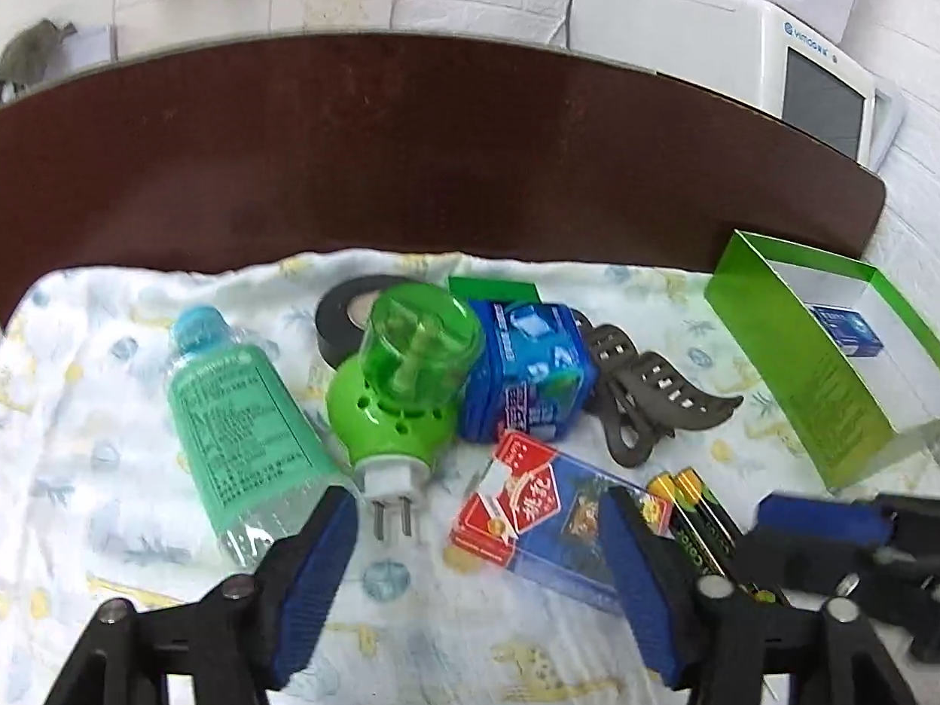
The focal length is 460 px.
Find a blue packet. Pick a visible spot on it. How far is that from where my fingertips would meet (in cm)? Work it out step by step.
Where the fingertips would meet: at (483, 497), depth: about 13.1 cm
Blue packet: at (530, 383), depth: about 19.4 cm
Ahead = object depth - fingertip depth = 19.4 - 13.1 = 6.3 cm
Right of the fingertips: about 2.0 cm
Down from the fingertips: about -3.3 cm
Straight-line distance = sqrt(ahead^2 + right^2 + down^2) = sqrt(6.3^2 + 2.0^2 + (-3.3)^2) = 7.4 cm
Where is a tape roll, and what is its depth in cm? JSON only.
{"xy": [342, 315], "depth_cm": 25.1}
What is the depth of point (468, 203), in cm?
27.1
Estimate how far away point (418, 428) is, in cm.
18.9
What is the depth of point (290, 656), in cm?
6.6
